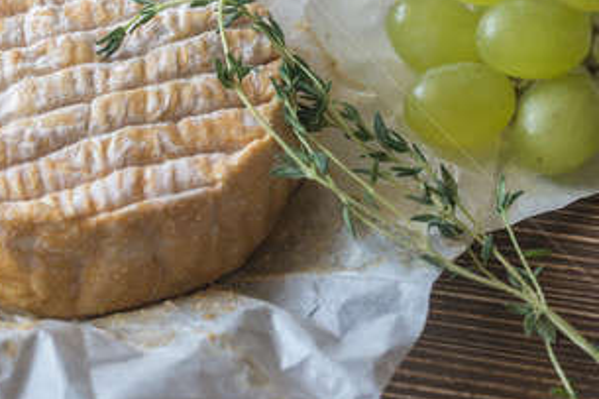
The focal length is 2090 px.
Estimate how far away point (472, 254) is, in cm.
38.7
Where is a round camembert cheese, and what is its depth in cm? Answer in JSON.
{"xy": [75, 132], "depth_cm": 39.5}
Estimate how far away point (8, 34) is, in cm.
41.2
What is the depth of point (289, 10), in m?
0.434
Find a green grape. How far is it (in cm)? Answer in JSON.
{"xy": [533, 38], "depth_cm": 40.7}
